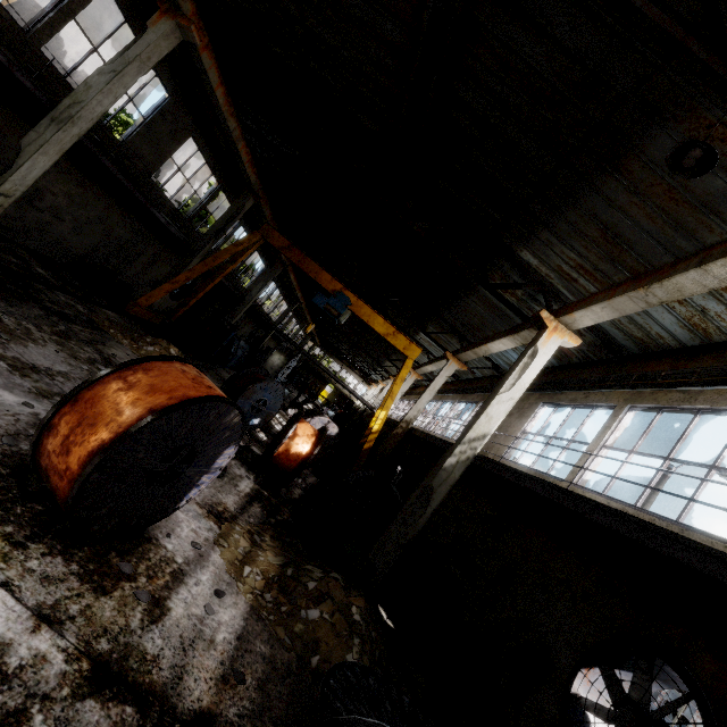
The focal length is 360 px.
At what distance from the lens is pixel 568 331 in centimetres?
893

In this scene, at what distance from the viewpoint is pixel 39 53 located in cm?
977

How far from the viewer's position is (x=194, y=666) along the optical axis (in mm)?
3631

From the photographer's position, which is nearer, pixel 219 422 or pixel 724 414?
pixel 219 422

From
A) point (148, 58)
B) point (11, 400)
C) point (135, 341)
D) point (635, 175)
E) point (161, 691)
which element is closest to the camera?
point (161, 691)

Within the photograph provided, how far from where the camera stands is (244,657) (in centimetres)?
417

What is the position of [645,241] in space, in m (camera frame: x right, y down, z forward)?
(5.95, -2.57, 7.66)

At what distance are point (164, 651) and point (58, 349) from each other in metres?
6.82

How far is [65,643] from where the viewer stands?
2.98 meters

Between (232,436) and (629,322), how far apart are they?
34.4 feet

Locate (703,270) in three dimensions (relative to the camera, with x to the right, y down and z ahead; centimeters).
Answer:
(502, -137, 536)

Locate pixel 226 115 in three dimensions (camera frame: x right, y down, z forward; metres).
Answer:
(-4.66, -8.46, 12.38)

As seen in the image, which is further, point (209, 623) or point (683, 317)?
point (683, 317)

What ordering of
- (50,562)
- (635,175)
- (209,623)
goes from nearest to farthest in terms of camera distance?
(50,562) → (209,623) → (635,175)

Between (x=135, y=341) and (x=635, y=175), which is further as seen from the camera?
(x=135, y=341)

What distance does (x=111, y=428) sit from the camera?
11.7ft

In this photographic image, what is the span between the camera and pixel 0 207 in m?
8.64

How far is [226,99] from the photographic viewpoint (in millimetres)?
11930

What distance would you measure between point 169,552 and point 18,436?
2414mm

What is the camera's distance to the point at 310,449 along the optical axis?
9.64 meters

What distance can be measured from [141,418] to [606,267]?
33.4ft

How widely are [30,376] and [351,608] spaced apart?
21.0 feet

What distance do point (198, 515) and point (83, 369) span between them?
4.28m
